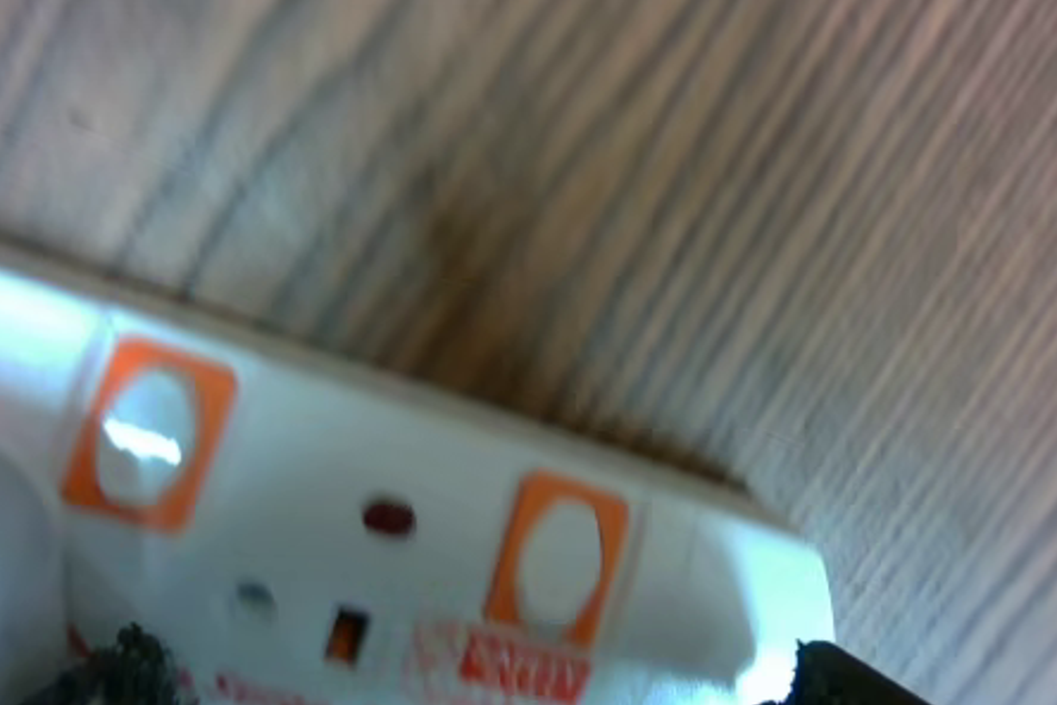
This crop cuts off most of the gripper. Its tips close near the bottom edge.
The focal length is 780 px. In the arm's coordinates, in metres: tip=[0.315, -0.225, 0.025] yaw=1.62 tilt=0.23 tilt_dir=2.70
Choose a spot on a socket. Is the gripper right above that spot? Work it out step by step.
Socket: pixel (451, 565)
Spot straight below the gripper: (486, 648)
Offset right in the image ≈ -0.004 m
Offset up in the image ≈ 0.011 m
Image right, in the arm's axes = (cos(yaw), sin(yaw)) = (cos(1.62), sin(1.62)) = (-0.049, 0.999)
Image up, in the arm's axes = (-sin(yaw), cos(yaw)) = (-0.999, -0.049)
Move = offset right * image right + offset up * image up = -0.004 * (-0.049, 0.999) + 0.011 * (-0.999, -0.049) = (-0.011, -0.005) m
Goal = tip + move = (0.315, -0.225) + (-0.011, -0.005) = (0.304, -0.230) m
Distance to move = sqrt((-0.011)^2 + (-0.005)^2) = 0.012 m
Lined up (within 0.02 m)? 0.012 < 0.02, so yes
